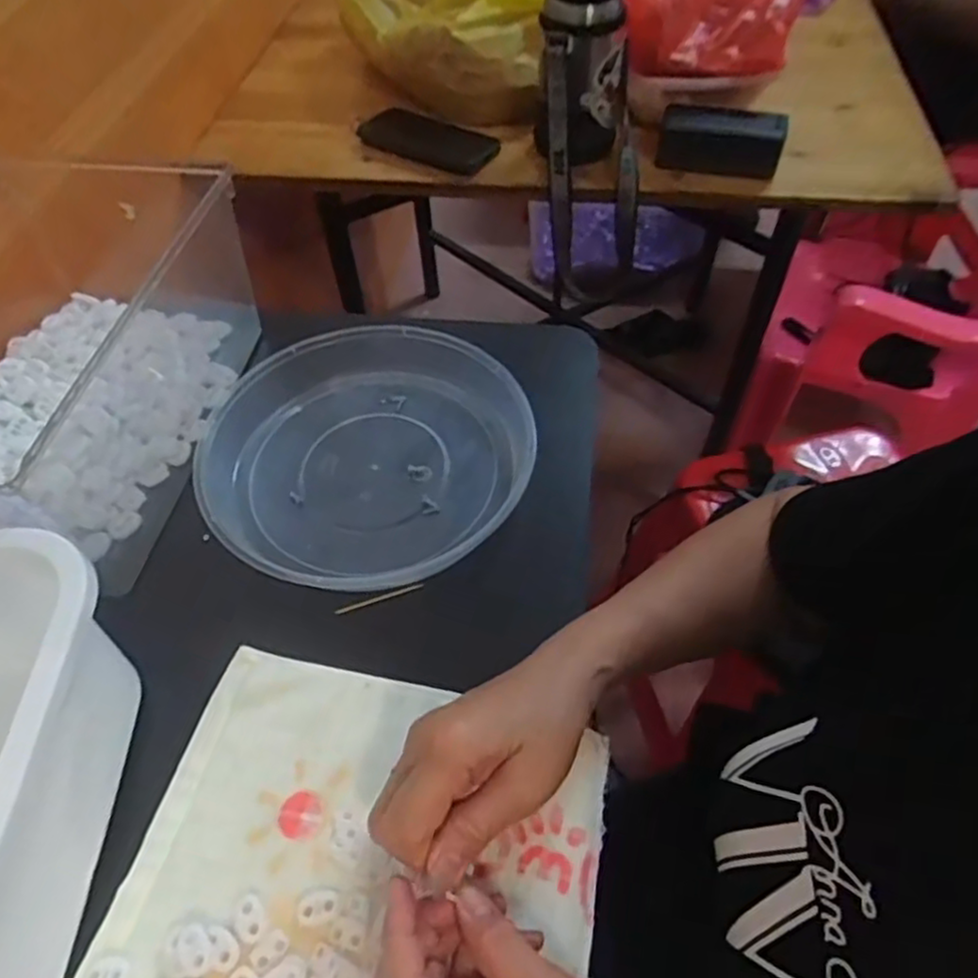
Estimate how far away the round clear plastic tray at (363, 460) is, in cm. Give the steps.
Opposite edges: (194, 458), (537, 458)
True span across the view ~ 24.8 cm
Span in the image = 537 - 194 = 343 px
Focal length ~ 700 px
Distance = focal length * true span / span in the image = 700 * 24.8 / 343 = 50.6 cm
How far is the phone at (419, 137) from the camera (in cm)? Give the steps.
Opposite edges: (363, 122), (490, 161)
True span across the view ~ 15.7 cm
Span in the image = sqrt((490 - 363)**2 + (161 - 122)**2) = 133 px
Distance = focal length * true span / span in the image = 700 * 15.7 / 133 = 82.6 cm
